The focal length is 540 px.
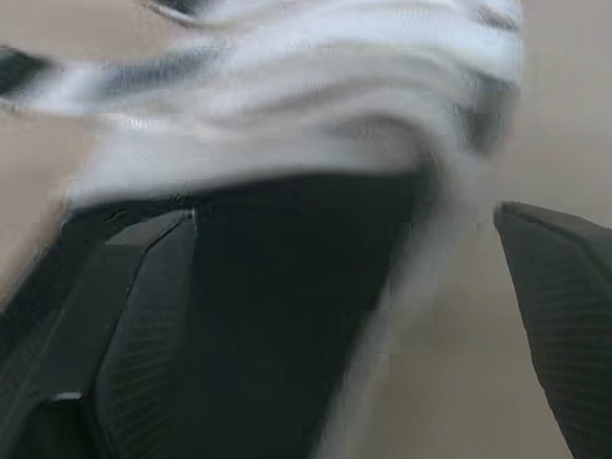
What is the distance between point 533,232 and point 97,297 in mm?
67

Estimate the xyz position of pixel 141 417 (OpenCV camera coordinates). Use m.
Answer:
(-0.021, 0.024, 0.069)

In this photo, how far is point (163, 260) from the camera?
0.081 m

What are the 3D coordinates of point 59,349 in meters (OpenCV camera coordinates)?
(-0.028, 0.013, 0.061)

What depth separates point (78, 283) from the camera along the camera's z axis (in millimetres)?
69

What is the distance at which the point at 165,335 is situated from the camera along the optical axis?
3.15 inches

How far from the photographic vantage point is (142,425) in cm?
7.0

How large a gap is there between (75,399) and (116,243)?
2.7 cm

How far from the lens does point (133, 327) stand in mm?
67

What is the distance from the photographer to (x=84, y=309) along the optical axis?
0.215ft

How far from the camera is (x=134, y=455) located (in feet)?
0.219

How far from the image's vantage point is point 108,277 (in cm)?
7.0

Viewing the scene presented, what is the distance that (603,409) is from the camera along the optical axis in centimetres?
7.1

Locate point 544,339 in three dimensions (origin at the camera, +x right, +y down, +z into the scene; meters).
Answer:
(0.039, 0.018, 0.089)
